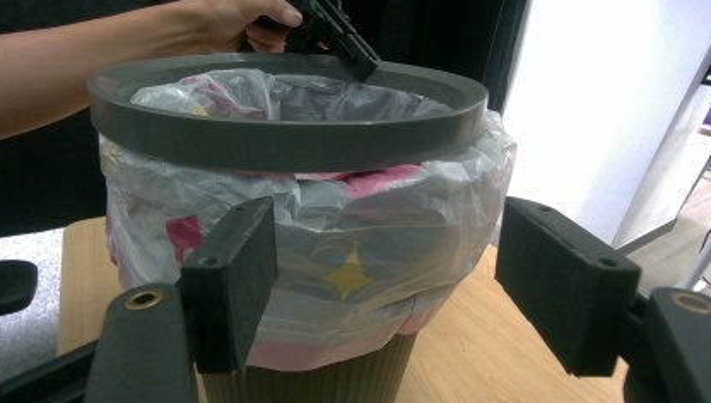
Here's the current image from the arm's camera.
From the camera's point of view, which is nearer: the spot at (558, 50) or the spot at (188, 17)?
[A] the spot at (188, 17)
[B] the spot at (558, 50)
-> A
What's the range from the camera to the spot at (351, 113)?
[A] 36.8 centimeters
[B] 23.7 centimeters
-> A
I'm wondering how far the spot at (558, 50) is from the spot at (81, 149).
[A] 127.7 centimeters
[B] 88.8 centimeters
[C] 183.6 centimeters
[D] 61.8 centimeters
-> C
What's the range from the camera to the spot at (182, 226)?
[A] 5.7 centimeters
[B] 17.3 centimeters
[C] 8.2 centimeters
[D] 11.9 centimeters
-> B
How far from the camera would you say the spot at (566, 186) is?
[A] 823.4 centimeters
[B] 377.0 centimeters
[C] 79.1 centimeters
[D] 172.7 centimeters
-> D
What's the z-distance of the spot at (81, 149) from the camera?
[A] 27.8 centimeters
[B] 117.9 centimeters
[C] 13.5 centimeters
[D] 57.3 centimeters
-> B
